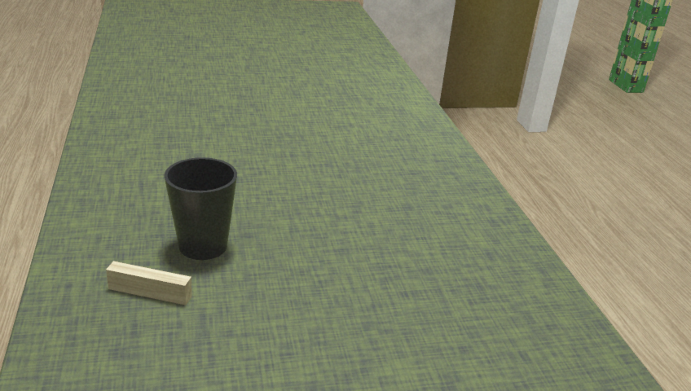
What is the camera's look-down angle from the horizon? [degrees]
31 degrees
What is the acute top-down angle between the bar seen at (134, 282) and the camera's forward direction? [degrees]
80 degrees
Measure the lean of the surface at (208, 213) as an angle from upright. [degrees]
7 degrees
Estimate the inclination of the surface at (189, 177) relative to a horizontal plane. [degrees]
83 degrees
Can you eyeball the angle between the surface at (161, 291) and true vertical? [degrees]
0 degrees
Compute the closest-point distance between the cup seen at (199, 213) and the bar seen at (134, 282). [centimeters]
4.8cm
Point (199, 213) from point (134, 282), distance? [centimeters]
8.2cm
